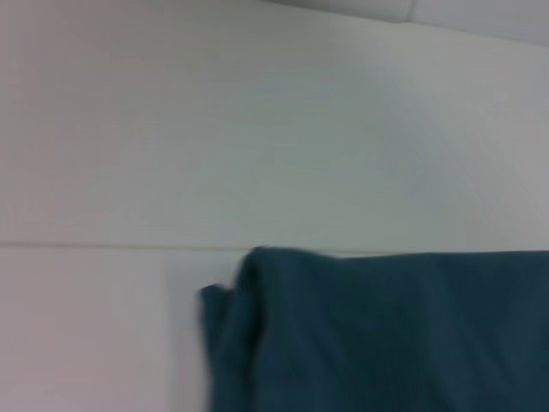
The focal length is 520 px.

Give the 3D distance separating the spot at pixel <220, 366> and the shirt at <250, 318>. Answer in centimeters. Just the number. 2.9
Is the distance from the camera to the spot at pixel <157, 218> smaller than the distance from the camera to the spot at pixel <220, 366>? No.
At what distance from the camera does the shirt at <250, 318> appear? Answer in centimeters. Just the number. 26.7
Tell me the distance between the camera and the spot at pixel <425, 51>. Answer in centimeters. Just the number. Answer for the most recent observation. 78.6
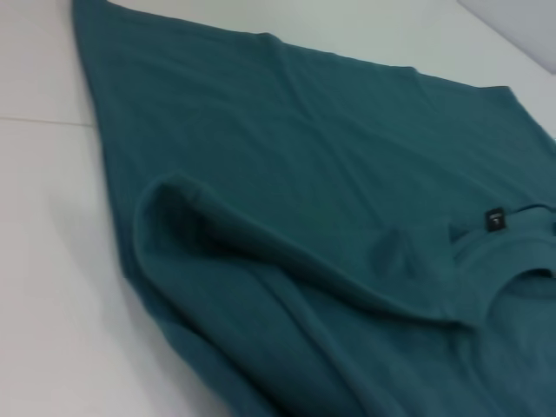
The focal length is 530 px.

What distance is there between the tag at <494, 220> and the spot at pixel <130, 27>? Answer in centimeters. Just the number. 32.5
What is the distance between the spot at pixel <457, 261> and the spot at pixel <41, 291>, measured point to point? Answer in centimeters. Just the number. 25.4
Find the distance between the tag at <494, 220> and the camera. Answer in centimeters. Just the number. 40.0
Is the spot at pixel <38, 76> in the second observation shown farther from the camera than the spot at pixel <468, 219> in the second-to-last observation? No.
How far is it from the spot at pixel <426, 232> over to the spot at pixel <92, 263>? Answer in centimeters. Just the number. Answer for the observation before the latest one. 24.0
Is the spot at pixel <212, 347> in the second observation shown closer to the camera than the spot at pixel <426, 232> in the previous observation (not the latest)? Yes.
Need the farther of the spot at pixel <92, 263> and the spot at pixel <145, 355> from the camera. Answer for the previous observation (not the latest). spot at pixel <92, 263>
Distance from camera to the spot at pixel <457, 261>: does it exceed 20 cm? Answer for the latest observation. Yes.
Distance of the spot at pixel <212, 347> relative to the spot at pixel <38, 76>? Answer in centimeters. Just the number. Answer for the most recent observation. 21.8
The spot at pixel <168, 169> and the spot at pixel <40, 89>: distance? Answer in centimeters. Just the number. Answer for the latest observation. 9.8
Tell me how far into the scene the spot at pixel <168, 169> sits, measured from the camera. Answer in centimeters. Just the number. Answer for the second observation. 31.4
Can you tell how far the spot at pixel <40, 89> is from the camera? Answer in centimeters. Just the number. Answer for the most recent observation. 33.2
